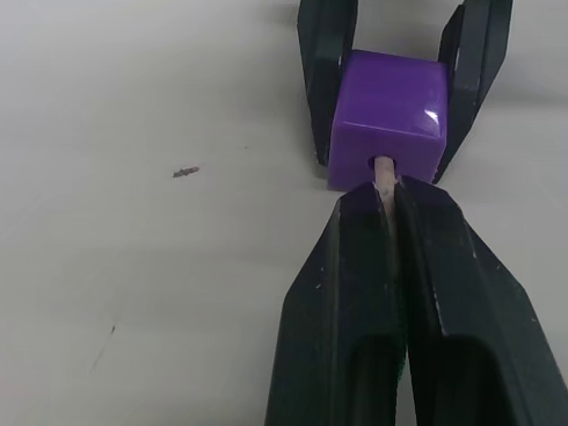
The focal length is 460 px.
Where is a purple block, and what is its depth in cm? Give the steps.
Position in the image: (391, 107)
Edge pixels: (334, 118), (446, 129)
Apparent size = √((446 - 334)² + (129 - 118)²) = 113 px
True size ≈ 2.8 cm
Depth = focal length · true size / apparent size = 460 · 2.8 / 113 = 11.4 cm
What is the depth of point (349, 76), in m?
0.127
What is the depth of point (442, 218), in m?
0.074
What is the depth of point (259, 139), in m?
0.134
